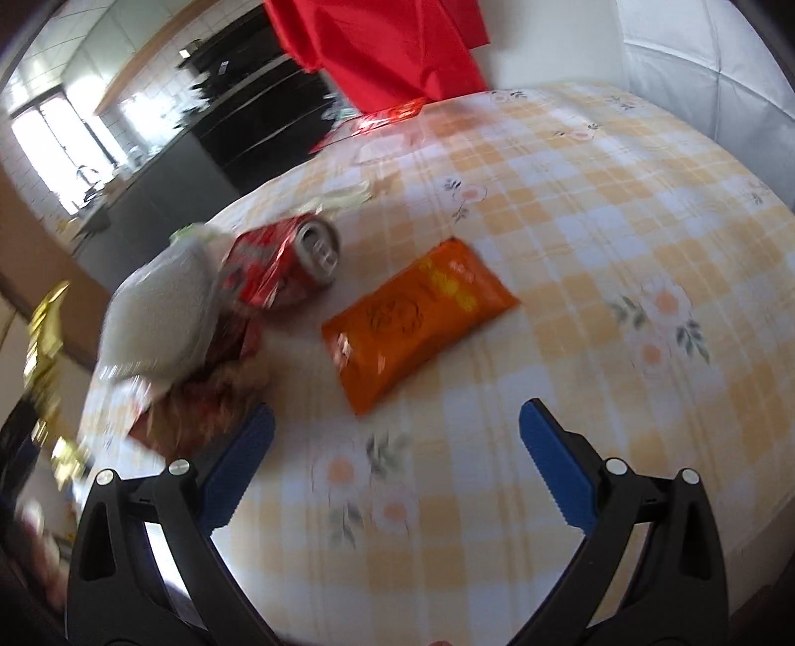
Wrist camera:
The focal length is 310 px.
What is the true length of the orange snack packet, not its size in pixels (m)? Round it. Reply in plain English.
0.12 m end to end.
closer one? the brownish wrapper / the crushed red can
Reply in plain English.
Should be the brownish wrapper.
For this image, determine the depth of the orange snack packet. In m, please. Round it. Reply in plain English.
Maybe 0.18 m.
